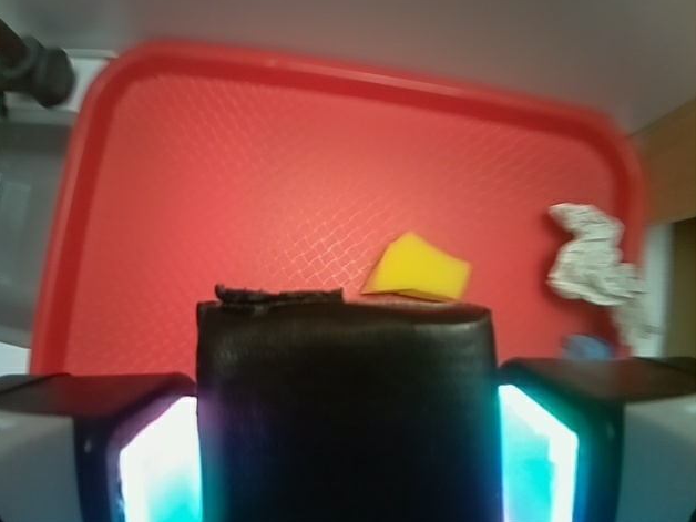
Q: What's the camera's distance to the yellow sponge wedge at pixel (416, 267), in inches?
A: 9.3 inches
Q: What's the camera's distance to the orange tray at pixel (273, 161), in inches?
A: 10.1 inches
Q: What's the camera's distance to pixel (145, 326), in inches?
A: 9.4 inches
